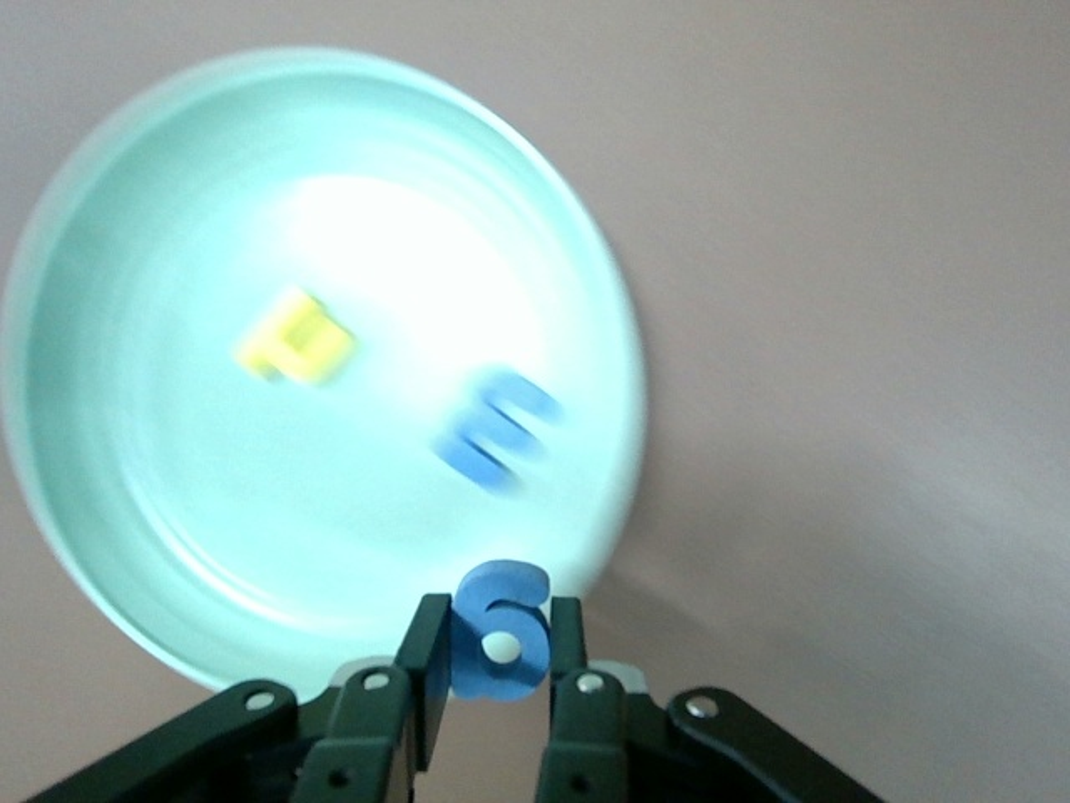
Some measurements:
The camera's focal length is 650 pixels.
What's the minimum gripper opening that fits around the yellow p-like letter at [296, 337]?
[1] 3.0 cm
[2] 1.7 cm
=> 1
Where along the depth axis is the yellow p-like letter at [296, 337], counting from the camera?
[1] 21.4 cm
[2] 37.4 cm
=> 1
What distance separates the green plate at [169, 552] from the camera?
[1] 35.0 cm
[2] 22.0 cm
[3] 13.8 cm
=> 2
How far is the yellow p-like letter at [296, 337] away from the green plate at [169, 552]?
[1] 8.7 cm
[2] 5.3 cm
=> 1
